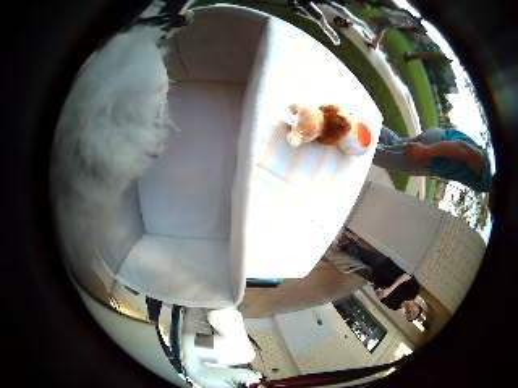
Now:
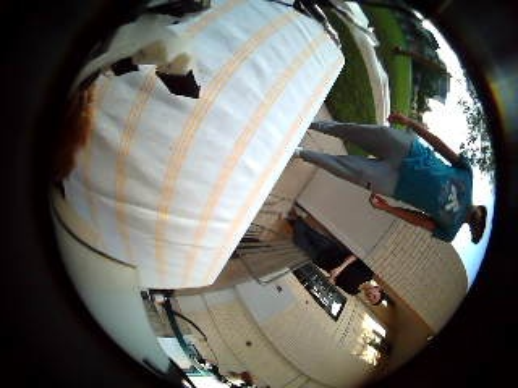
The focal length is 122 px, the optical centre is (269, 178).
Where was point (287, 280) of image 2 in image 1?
[328, 314]
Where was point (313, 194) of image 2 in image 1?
[364, 220]
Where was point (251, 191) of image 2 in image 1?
[353, 193]
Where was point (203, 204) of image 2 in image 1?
[337, 198]
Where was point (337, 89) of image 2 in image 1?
hidden
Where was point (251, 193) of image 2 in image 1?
[353, 194]
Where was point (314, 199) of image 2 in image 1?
[366, 224]
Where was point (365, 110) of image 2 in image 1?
[398, 131]
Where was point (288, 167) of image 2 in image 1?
hidden
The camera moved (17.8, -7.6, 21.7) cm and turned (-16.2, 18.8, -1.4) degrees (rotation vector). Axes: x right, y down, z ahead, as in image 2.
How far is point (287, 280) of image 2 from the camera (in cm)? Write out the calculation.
Match in image 1: (328, 314)
Lens distortion: too large to triangulate
Depth: about 307.2 cm
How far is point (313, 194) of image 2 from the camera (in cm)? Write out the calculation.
Match in image 1: (364, 220)
Lens distortion: too large to triangulate
Depth: about 157.3 cm
